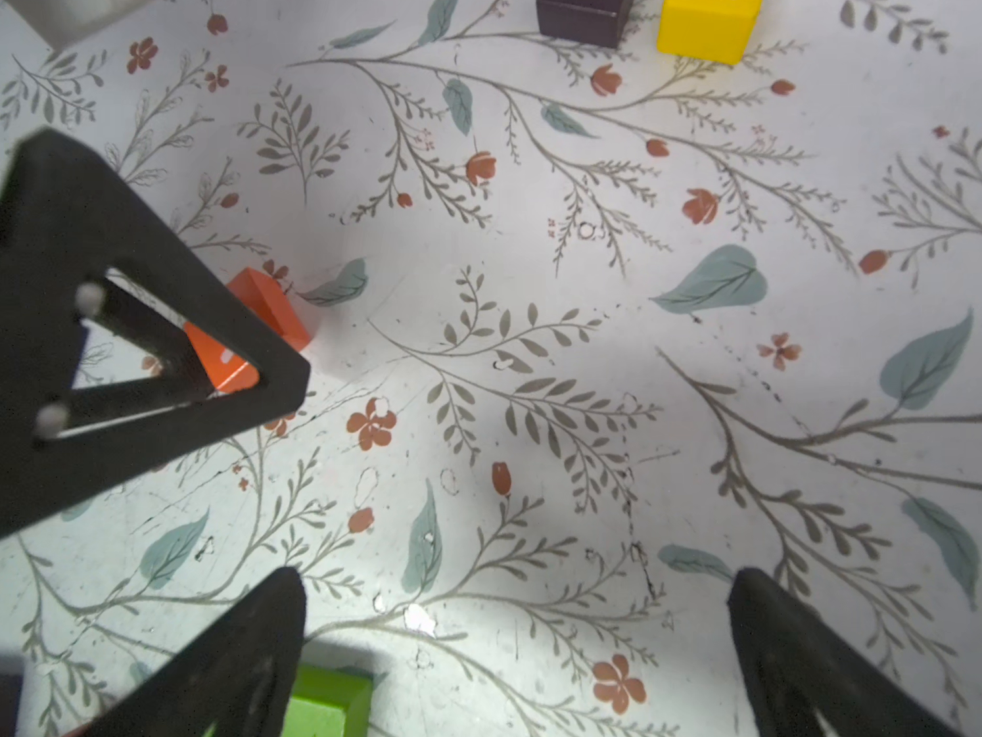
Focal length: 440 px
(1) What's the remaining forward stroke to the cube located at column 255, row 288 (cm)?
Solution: 8.0 cm
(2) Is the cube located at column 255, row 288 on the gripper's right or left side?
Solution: left
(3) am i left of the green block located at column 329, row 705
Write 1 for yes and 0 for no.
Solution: 0
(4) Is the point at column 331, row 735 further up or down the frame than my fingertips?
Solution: down
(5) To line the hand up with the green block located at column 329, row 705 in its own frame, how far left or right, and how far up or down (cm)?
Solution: left: 5.4 cm, down: 5.2 cm
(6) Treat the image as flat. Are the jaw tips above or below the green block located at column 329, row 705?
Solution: above
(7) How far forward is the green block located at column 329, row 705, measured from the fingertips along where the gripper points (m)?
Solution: 0.007 m
